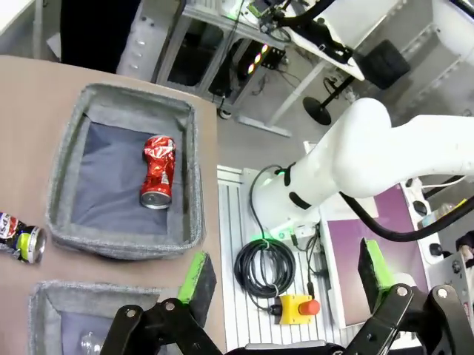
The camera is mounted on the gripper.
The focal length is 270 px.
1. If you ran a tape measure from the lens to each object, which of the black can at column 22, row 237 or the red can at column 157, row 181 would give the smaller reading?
the black can
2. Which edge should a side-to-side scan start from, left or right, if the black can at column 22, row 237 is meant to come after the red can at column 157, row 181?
right
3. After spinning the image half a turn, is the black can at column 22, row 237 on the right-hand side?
yes
